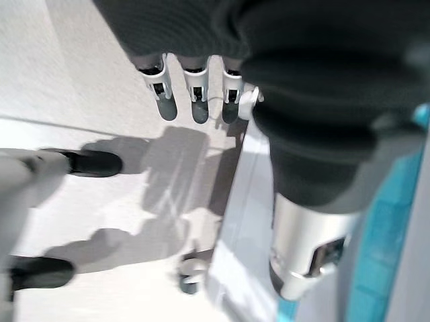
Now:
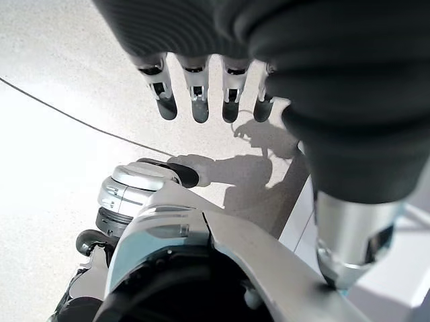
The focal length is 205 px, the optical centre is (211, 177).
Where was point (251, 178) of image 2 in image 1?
[186, 155]
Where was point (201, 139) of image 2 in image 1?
[116, 120]
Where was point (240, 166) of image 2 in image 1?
[171, 144]
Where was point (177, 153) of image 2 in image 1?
[88, 141]
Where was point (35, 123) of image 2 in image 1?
out of view
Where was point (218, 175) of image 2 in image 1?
[147, 158]
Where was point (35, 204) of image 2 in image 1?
out of view
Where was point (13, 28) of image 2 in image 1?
out of view
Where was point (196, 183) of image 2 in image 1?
[120, 171]
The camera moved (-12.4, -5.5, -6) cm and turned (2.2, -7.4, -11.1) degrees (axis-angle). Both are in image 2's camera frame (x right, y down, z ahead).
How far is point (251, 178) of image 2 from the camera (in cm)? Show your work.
Same point in image 1: (186, 155)
Lens distortion: small
Corrected for the turn = (186, 155) rotated by (-2.2, 7.4, 11.1) degrees = (216, 161)
Parallax in x = 216 - 251 = -35 px
Pixels from centre = 216 - 211 = 5 px
Depth = (focal length * move right - pixels from centre * move ahead) / parallax = (205 * (-12.4) - 5 * (-6)) / (-35) = (-2542 - (-30)) / (-35) = -2512 / (-35) = 71.8 cm
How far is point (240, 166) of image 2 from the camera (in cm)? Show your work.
Same point in image 1: (171, 144)
Lens distortion: small
Corrected for the turn = (171, 144) rotated by (-2.2, 7.4, 11.1) degrees = (204, 148)
Parallax in x = 204 - 240 = -36 px
Pixels from centre = 204 - 211 = -7 px
Depth = (focal length * move right - pixels from centre * move ahead) / parallax = (205 * (-12.4) - (-7) * (-6)) / (-36) = (-2542 - 42) / (-36) = -2584 / (-36) = 71.8 cm
